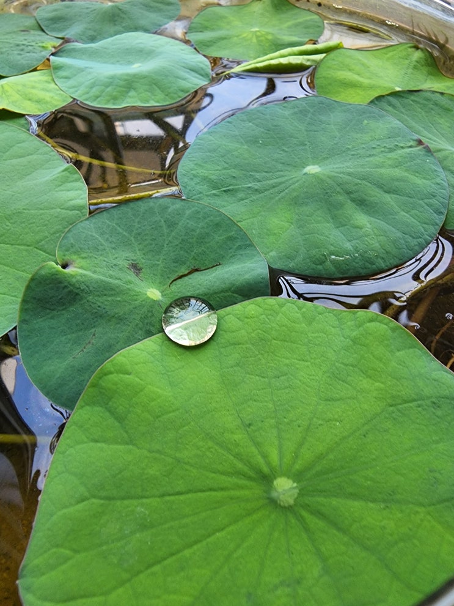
Nearer to camera: the spot at (258,476), or the large round lotus leaf located at (321,185)? Answer in a sentence.
The spot at (258,476) is closer.
What is the distance between the camera and the clear water bead? In mm, please. Tell me briefly.
Approximately 156 millimetres.
Next, the distance between the clear water bead located at (189,321) and the large round lotus leaf located at (321,185). In mm, please. Tell me briefly.
57 millimetres or so.
please estimate depth for the spot at (129,320)
In mm, please. Tell me briefly.
161 millimetres, roughly.
Give me the depth of the spot at (439,255). In mm, please. Answer in a sentence.
The spot at (439,255) sits about 188 millimetres away.
How far into the scene is the spot at (336,356), counting from the camera? In mm, please. Answer in a sentence.
Its depth is about 152 millimetres.
